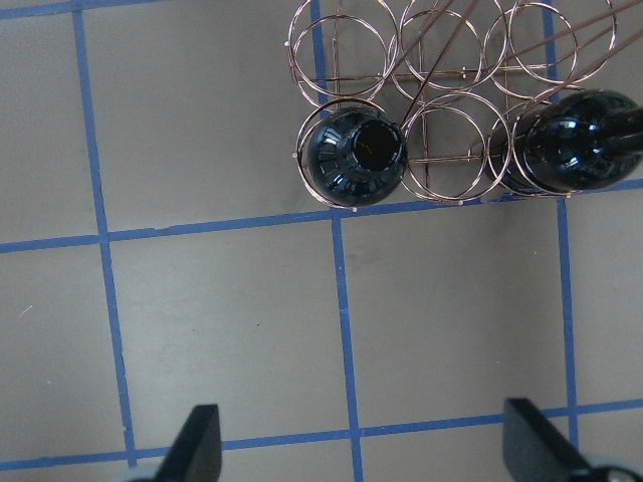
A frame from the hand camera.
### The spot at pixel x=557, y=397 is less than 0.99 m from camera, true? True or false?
true

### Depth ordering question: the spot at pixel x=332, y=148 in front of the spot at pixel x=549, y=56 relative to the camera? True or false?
true

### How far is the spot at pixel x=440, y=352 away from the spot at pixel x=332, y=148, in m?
0.290 m

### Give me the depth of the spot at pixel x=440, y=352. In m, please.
0.498 m

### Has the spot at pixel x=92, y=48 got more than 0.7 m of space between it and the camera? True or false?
false

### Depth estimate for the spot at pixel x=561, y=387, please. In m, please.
0.501 m

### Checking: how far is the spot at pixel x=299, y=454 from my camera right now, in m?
0.505 m

